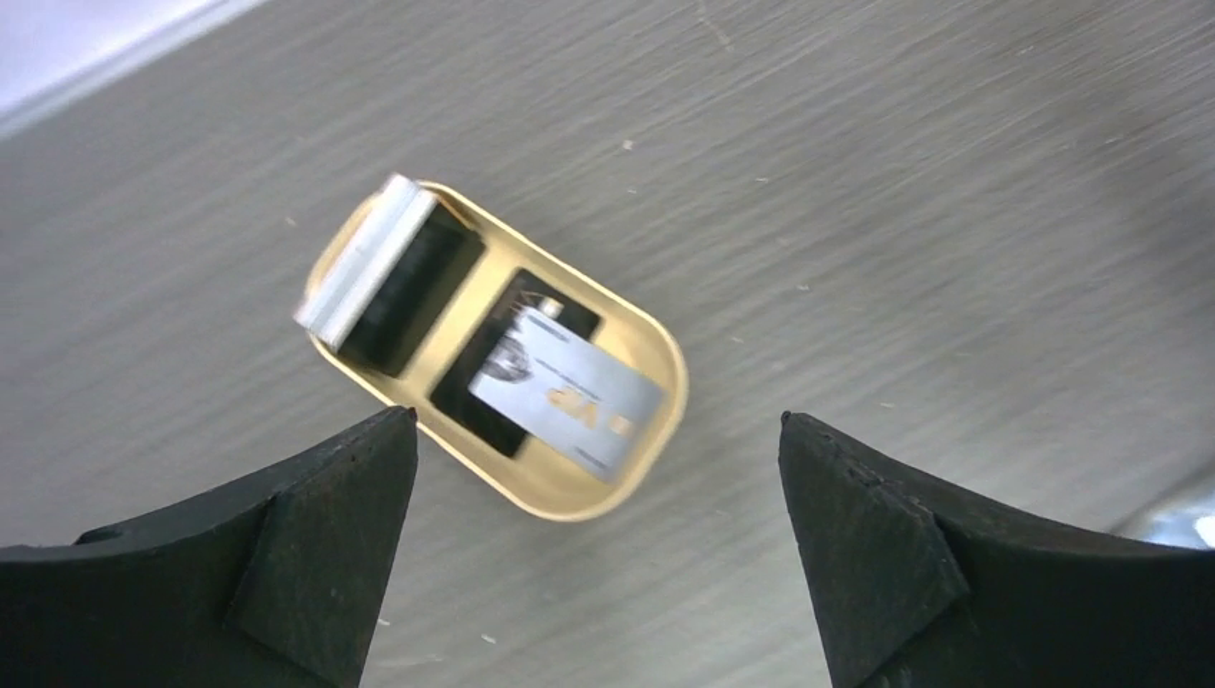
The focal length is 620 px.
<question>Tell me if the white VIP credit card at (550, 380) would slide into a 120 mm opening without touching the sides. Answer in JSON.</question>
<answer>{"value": true}</answer>
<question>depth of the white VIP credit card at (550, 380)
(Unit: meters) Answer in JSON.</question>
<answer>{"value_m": 0.32}</answer>
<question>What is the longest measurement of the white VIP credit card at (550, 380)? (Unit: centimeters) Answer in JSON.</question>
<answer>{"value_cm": 9}</answer>
